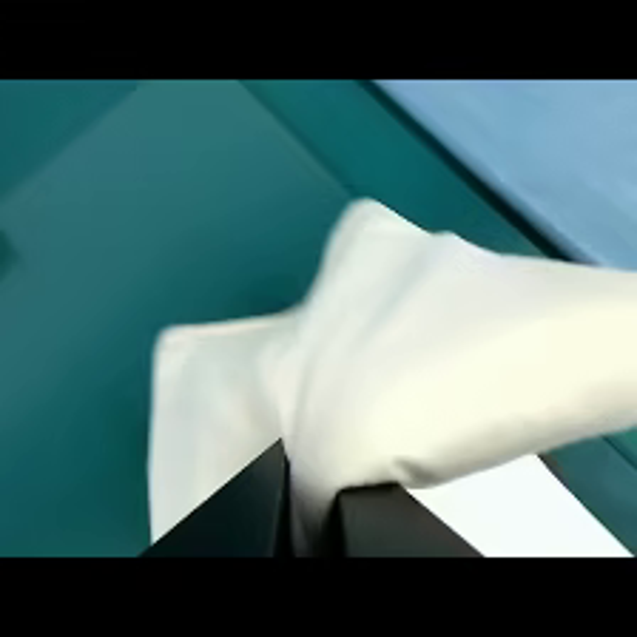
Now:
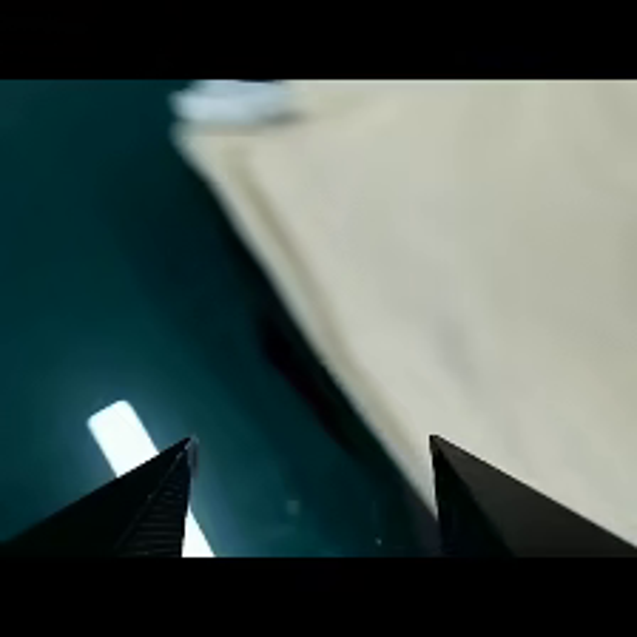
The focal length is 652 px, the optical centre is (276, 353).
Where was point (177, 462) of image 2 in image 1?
on the gripper
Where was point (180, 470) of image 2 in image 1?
on the gripper
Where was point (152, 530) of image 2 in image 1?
on the gripper
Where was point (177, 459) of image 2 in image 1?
on the gripper
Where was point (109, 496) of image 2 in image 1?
on the gripper
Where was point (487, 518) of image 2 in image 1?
on the gripper
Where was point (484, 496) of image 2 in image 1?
on the gripper
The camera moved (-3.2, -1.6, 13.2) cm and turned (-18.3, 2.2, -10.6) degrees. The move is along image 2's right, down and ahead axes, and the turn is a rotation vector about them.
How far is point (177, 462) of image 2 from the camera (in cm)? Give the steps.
Same point in image 1: it moves with the camera, so can't triangulate
Depth ≈ 14.7 cm
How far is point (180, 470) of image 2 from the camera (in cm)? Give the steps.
Same point in image 1: it moves with the camera, so can't triangulate
Depth ≈ 14.8 cm
